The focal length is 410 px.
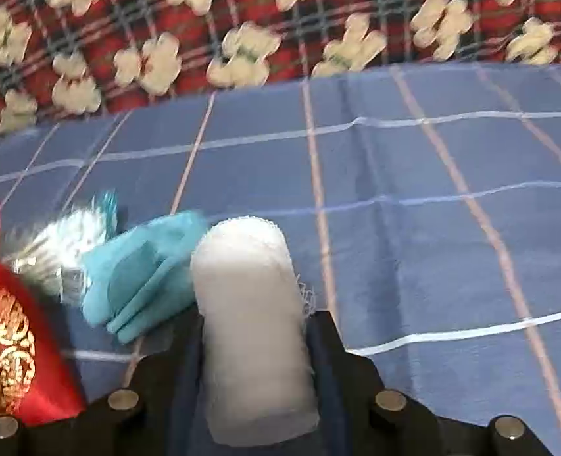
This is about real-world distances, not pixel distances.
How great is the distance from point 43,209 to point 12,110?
0.652ft

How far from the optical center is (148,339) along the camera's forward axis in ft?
0.569

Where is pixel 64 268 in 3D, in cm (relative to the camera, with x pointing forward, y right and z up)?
(18.0, -10.7, -2.1)

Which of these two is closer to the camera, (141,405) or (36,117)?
(141,405)

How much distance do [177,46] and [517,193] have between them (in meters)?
0.320

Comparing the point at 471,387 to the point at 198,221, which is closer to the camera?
the point at 471,387

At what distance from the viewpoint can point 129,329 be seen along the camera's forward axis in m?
0.169

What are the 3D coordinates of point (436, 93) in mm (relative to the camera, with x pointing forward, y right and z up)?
(316, 135, 114)

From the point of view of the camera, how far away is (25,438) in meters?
0.061

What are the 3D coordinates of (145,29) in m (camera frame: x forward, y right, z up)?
(0.337, -0.126, 0.190)

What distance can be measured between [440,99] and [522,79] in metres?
0.108

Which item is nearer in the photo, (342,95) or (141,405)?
(141,405)

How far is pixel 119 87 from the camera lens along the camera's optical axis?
1.247 ft

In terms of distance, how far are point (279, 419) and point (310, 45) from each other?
0.346 m

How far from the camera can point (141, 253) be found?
17.5cm

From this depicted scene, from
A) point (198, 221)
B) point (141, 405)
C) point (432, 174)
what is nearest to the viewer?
point (141, 405)

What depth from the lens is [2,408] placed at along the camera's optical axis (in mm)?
127

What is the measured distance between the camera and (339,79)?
0.358 m

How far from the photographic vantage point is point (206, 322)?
11.4cm

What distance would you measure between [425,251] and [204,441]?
133 mm

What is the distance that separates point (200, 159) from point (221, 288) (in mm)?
185

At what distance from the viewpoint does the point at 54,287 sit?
183 mm

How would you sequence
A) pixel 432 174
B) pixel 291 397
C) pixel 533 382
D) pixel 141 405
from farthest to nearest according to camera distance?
pixel 432 174 > pixel 533 382 > pixel 291 397 > pixel 141 405
